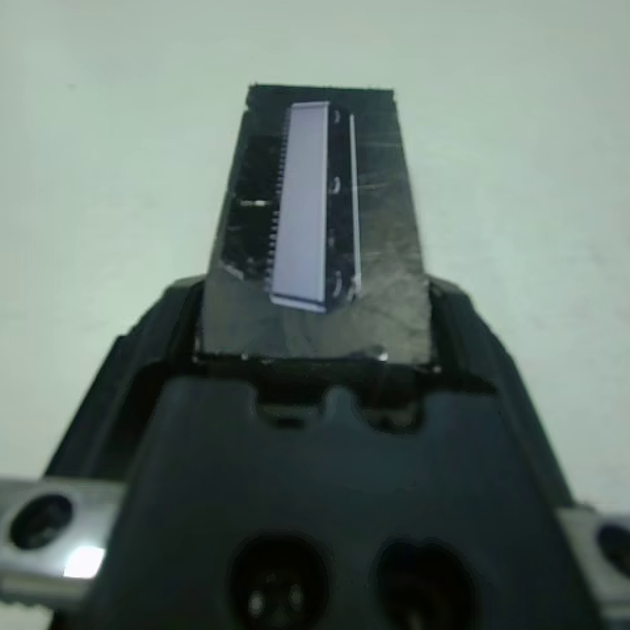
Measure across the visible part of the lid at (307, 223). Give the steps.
Real size ≈ 4.9 cm
Edge pixels: (220, 220), (416, 228)
Apparent size = √((416 − 220)² + (228 − 220)²) = 196 px
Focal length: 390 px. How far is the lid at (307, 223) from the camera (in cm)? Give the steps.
Distance = focal length × real size ÷ apparent size = 390 × 4.9 ÷ 196 = 9.8 cm
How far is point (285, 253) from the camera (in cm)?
9.1
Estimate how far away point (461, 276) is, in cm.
12.9
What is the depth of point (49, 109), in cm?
16.8
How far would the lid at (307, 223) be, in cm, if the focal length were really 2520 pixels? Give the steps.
Distance = focal length × real size ÷ apparent size = 2520 × 4.9 ÷ 196 = 63.0 cm
